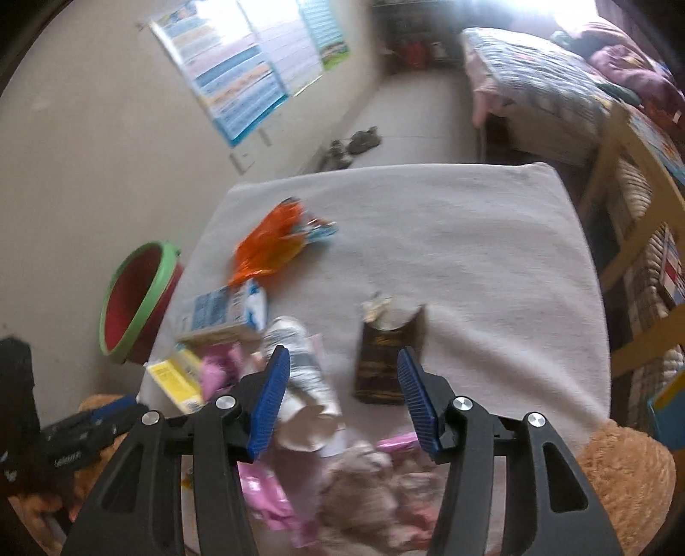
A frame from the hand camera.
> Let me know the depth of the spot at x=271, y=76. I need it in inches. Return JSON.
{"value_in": 28.9}
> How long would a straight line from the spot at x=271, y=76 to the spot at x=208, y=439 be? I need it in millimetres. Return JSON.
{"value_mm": 1112}
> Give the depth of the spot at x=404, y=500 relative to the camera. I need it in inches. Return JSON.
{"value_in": 4.1}
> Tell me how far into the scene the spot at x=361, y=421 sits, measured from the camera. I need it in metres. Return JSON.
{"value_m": 0.189}
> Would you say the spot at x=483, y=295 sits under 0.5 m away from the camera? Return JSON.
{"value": true}
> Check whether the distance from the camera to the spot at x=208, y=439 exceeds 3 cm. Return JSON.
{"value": true}
